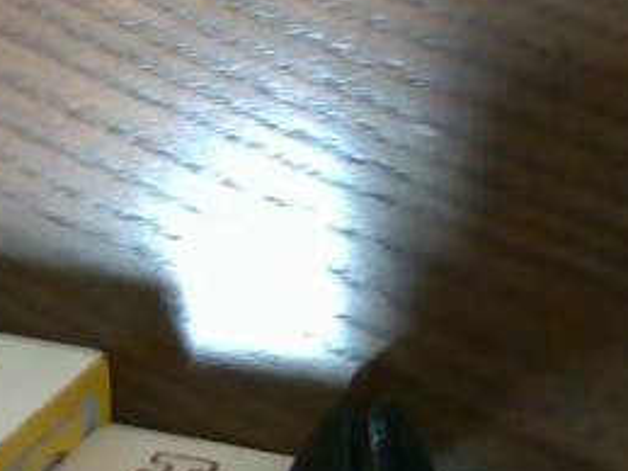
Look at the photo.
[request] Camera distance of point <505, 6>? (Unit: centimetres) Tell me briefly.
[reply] The distance between the lens and point <505, 6> is 8.0 centimeters.
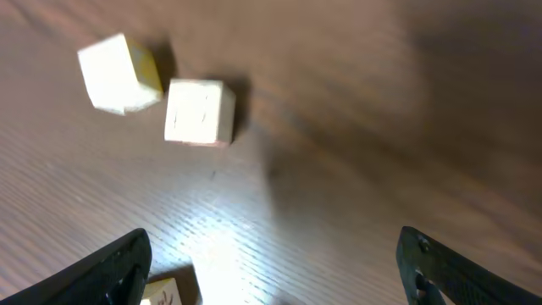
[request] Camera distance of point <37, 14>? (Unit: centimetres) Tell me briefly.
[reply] The distance between the lens and point <37, 14> is 19.6 centimeters.
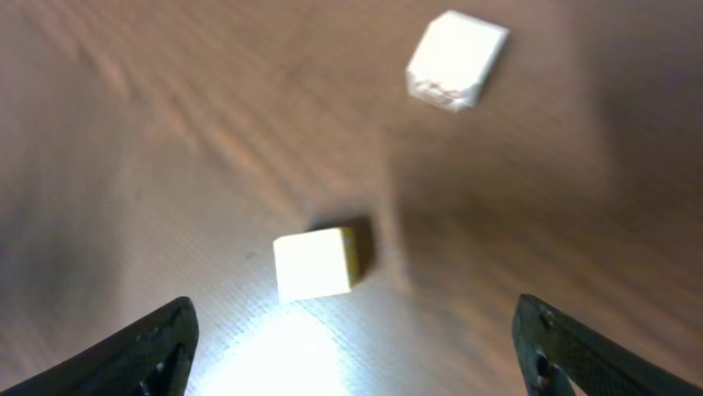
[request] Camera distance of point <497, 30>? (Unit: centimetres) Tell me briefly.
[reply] The distance between the lens and point <497, 30> is 16.6 centimeters.
